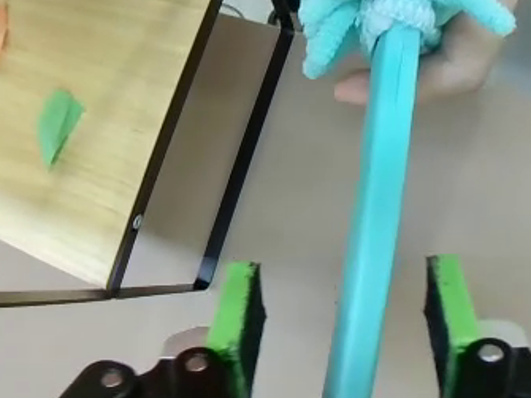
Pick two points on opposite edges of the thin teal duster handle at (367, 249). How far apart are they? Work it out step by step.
True size ≈ 1.2 cm
Opposite edges: (348, 247), (393, 254)
Apparent size = √((393 - 348)² + (254 - 247)²) = 46 px
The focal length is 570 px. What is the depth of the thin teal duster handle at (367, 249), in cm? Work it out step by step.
Distance from the camera = focal length × true size / apparent size = 570 × 1.2 / 46 = 14.9 cm
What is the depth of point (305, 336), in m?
0.387
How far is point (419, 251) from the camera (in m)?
0.392
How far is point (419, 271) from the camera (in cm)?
38.8
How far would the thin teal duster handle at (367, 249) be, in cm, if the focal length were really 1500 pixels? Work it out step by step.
Distance from the camera = focal length × true size / apparent size = 1500 × 1.2 / 46 = 39.1 cm
